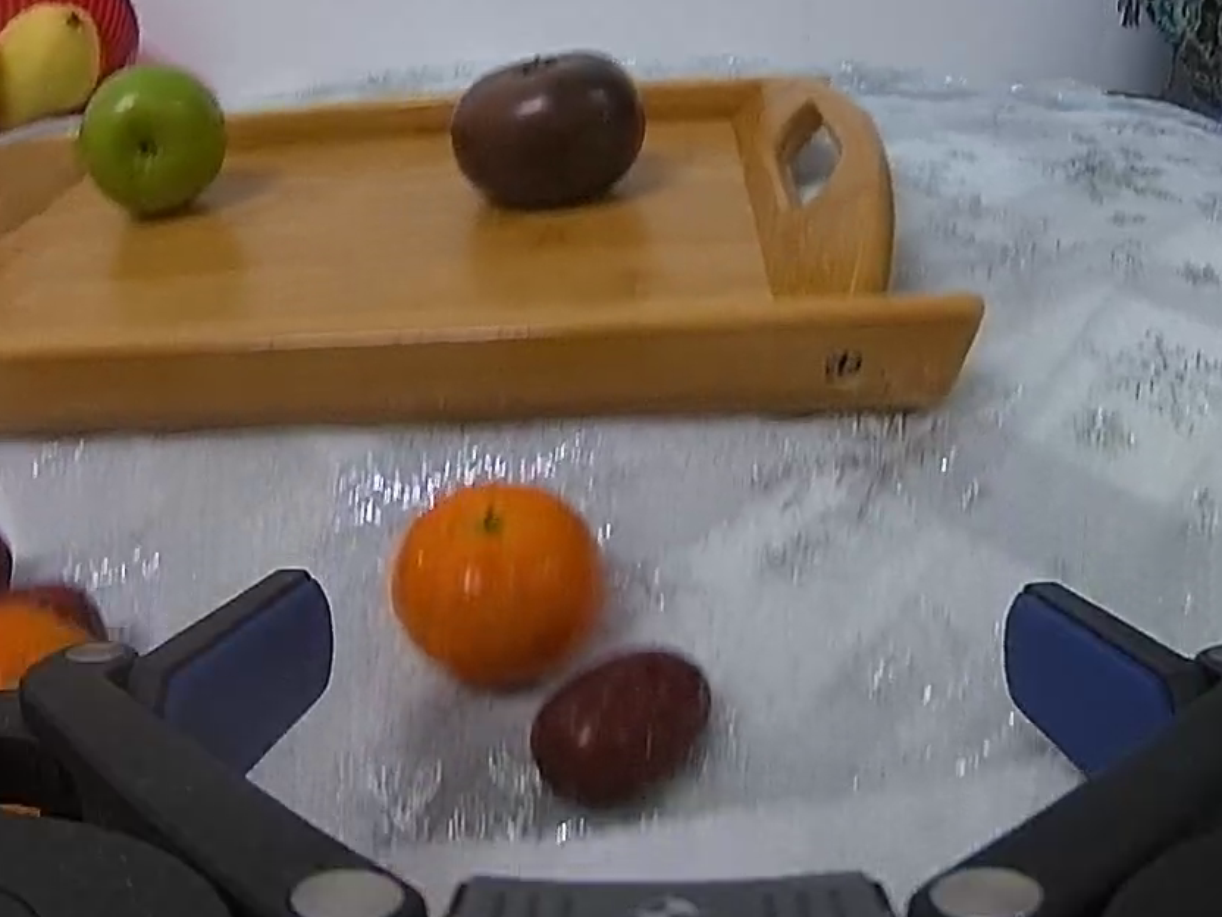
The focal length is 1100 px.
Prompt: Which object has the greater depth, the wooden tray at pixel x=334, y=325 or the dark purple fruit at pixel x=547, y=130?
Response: That's the dark purple fruit.

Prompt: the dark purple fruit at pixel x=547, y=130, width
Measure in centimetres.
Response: Close to 6.7 centimeters.

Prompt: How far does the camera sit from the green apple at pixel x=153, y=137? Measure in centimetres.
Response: Approximately 37.2 centimeters.

